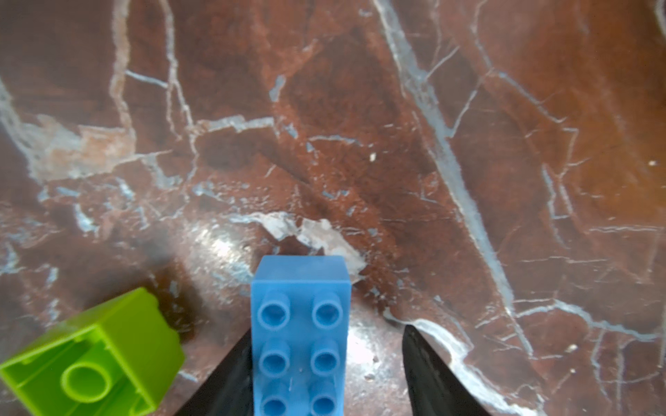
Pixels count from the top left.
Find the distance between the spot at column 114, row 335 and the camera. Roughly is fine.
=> ~3 inches
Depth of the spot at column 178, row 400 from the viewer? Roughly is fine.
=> ~4 inches
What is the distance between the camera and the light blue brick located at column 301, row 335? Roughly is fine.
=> ~3 inches
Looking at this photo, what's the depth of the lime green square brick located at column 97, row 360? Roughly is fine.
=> ~3 inches
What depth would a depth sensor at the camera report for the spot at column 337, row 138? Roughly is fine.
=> ~3 inches
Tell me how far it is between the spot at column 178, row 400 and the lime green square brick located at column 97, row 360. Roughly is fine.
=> ~2 inches
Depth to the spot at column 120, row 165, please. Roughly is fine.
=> ~3 inches
